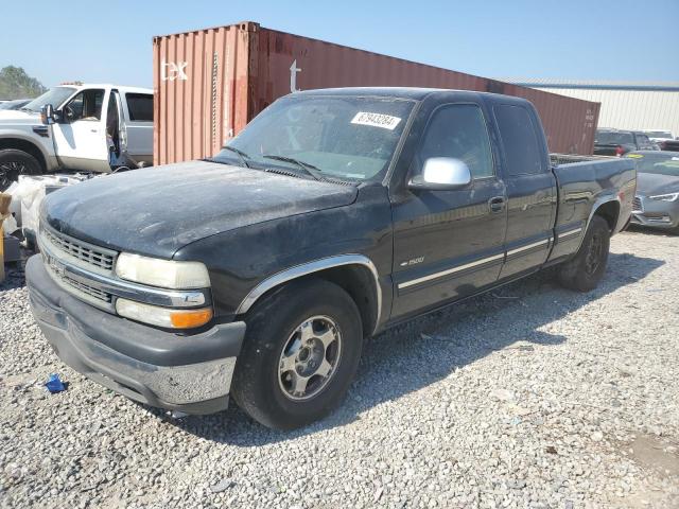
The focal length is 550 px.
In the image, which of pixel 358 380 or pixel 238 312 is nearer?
pixel 238 312

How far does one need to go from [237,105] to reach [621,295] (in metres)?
5.01

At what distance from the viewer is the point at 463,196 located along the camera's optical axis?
367 cm

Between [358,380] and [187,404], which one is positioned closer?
[187,404]

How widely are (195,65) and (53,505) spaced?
21.3 ft

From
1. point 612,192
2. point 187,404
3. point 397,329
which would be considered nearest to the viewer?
point 187,404

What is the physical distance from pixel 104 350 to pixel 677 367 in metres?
3.89

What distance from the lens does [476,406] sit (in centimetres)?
333

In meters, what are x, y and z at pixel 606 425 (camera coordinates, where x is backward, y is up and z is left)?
(-3.21, -1.00, -1.56)

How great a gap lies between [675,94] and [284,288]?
47.8 metres

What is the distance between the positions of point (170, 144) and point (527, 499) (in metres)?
7.33

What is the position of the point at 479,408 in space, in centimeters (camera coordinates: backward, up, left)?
(-331, -93, -84)

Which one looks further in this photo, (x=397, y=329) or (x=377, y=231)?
(x=397, y=329)

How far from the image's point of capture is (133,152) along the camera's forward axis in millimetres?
9617

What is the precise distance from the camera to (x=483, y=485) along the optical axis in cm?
262

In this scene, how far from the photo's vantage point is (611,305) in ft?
17.8

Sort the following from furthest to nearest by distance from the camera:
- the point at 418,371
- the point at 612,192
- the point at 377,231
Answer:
1. the point at 612,192
2. the point at 418,371
3. the point at 377,231

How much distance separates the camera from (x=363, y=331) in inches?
130

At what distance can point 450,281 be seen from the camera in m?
3.72

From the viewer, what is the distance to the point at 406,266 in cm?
334

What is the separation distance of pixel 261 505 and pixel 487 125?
3010 millimetres

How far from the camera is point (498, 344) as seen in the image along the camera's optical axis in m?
4.30

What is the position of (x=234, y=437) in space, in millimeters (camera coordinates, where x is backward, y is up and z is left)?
(-2902, -966, 552)
